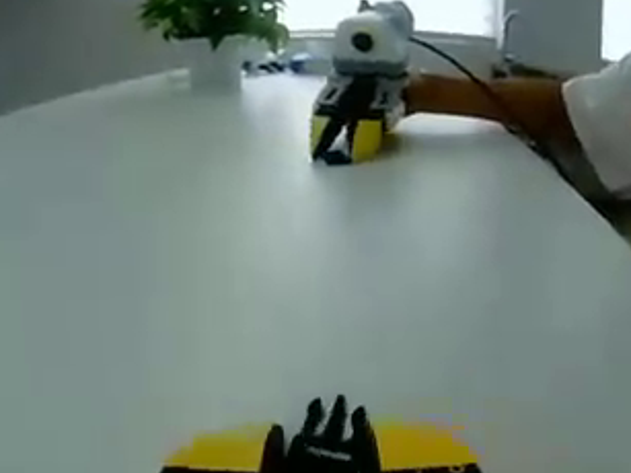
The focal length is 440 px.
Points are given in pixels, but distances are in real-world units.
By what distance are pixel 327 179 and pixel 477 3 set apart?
2.394 meters

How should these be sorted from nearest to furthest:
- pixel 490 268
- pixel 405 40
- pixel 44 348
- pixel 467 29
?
pixel 44 348 → pixel 490 268 → pixel 405 40 → pixel 467 29

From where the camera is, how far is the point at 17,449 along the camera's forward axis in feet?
0.353

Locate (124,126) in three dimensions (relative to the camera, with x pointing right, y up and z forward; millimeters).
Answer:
(-269, 154, 559)

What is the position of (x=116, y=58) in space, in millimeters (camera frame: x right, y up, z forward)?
(-1281, 1138, 2427)

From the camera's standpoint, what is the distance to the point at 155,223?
0.884 ft

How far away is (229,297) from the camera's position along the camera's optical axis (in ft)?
0.645

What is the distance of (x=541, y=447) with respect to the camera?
11.6 centimetres

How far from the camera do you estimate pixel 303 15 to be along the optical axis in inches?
90.98

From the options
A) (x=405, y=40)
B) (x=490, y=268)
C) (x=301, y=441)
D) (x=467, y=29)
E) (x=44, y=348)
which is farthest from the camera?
(x=467, y=29)

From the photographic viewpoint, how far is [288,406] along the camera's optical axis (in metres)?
0.139

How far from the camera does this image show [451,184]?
34.0 cm

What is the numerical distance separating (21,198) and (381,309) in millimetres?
316

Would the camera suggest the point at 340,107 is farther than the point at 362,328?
Yes

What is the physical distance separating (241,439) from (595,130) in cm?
45.9

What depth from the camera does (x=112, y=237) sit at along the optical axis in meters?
0.251

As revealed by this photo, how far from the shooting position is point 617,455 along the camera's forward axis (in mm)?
106

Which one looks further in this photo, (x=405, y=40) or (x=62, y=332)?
(x=405, y=40)

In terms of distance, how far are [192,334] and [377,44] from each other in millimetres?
356

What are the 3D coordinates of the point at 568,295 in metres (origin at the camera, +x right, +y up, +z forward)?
(0.128, -0.030, 0.193)

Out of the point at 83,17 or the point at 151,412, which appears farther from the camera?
the point at 83,17

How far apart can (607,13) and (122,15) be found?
3.001 meters

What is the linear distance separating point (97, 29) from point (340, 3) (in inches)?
61.54
